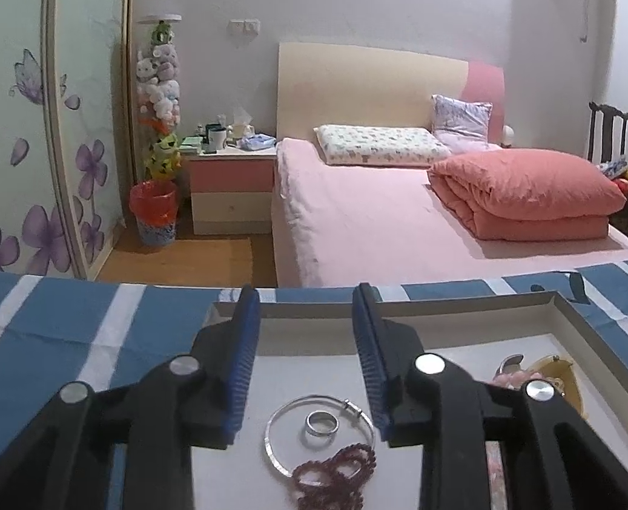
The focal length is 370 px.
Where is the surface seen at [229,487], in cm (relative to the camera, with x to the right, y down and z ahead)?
(-4.7, 13.8, 18.2)

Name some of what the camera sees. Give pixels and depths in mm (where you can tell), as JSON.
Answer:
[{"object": "thin silver bangle", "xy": [278, 421]}, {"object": "dark red bead strand", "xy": [332, 494]}, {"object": "small silver ring", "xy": [321, 428]}, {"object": "blue striped cloth", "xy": [5, 355], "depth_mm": 229}, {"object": "white tray", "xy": [605, 358], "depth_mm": 238}]

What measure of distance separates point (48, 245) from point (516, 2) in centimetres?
300.6

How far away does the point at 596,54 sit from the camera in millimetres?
2041

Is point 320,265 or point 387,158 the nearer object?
point 320,265

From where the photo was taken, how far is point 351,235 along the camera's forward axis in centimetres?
113.9

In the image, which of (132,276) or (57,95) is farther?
(132,276)

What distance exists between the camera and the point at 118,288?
33.6 cm

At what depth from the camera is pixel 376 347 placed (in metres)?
0.092

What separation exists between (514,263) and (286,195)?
0.891 metres

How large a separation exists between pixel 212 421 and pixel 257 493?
0.505ft

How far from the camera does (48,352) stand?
246 mm

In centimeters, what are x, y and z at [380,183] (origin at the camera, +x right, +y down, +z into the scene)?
(28.2, -29.8, 153.3)

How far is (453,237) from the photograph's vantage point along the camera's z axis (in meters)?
1.167

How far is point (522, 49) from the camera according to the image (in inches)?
78.14

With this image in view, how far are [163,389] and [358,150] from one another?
1711mm

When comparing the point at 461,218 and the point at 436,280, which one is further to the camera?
the point at 461,218

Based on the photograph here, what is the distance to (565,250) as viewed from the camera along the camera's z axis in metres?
1.108
